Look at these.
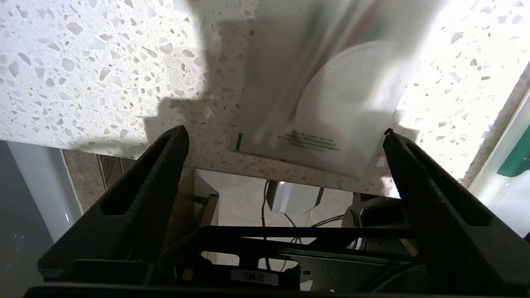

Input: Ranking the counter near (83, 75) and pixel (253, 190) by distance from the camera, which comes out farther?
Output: pixel (253, 190)
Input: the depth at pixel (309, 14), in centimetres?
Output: 10.3
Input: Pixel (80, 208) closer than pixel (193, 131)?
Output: No.
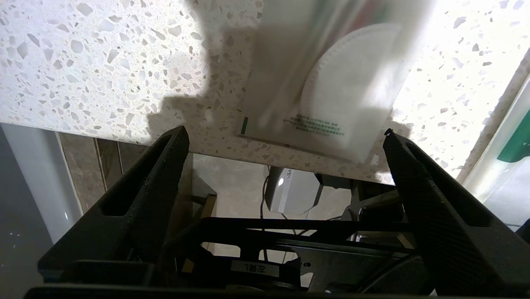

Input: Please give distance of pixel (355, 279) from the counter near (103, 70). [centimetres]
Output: 24.1
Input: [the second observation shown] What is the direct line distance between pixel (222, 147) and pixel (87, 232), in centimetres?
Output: 8.3
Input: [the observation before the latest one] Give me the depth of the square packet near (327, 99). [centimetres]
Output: 12.1
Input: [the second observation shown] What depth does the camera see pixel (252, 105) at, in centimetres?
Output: 13.1
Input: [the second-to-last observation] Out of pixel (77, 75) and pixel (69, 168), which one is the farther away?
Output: pixel (69, 168)
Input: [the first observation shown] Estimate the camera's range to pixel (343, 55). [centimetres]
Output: 11.0
